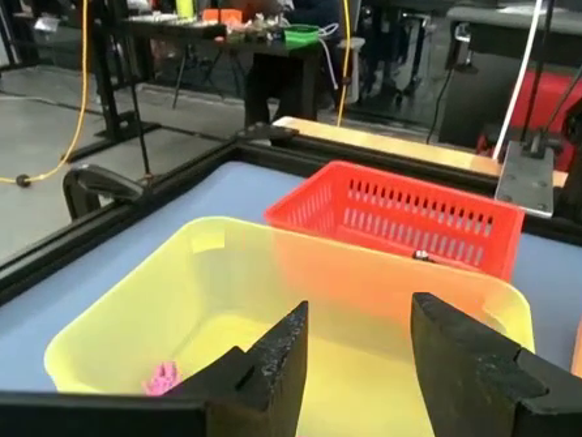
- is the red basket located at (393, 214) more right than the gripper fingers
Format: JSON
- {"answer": true}
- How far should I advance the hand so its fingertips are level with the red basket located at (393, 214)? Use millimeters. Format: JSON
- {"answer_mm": 235}
